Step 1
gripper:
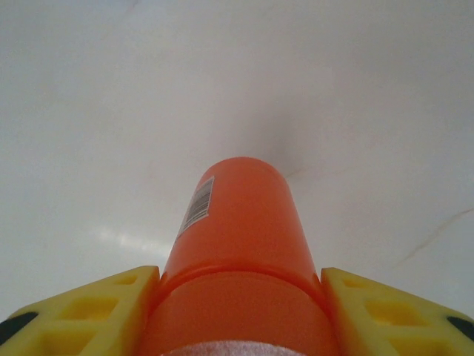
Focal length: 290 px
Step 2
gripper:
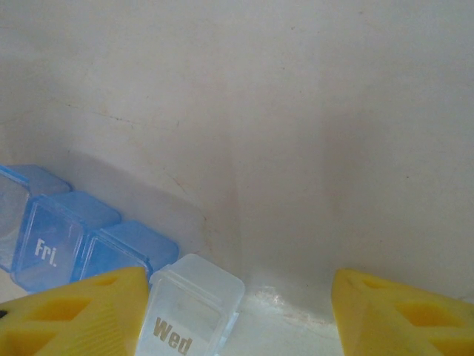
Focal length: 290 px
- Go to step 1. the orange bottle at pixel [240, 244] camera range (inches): 3.2
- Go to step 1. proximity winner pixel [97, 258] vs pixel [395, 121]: pixel [395, 121]
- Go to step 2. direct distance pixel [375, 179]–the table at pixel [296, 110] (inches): 1.3
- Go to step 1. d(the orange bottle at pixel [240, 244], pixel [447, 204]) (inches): 7.5
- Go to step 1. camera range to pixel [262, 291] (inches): 2.7
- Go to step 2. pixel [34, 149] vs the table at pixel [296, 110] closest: table at pixel [296, 110]
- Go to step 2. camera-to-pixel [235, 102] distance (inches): 4.0
